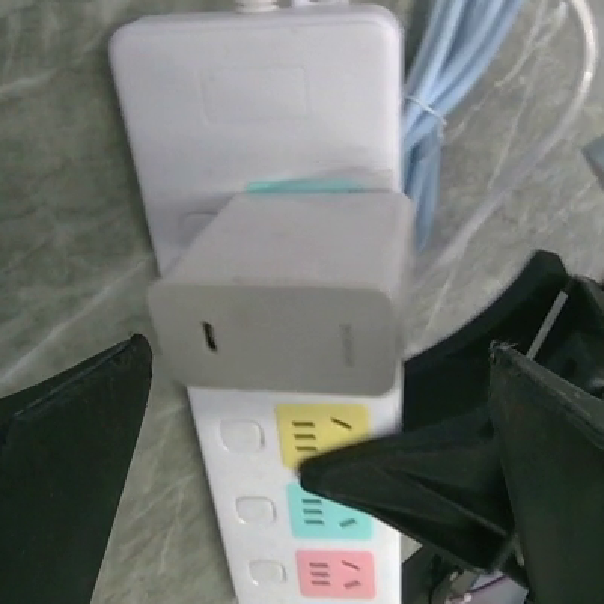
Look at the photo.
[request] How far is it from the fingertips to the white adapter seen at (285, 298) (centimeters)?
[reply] 3.2
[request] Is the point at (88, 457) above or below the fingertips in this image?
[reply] Below.
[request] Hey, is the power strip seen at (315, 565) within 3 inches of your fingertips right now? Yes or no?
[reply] No.
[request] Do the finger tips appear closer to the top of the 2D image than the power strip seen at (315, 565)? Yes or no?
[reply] Yes.
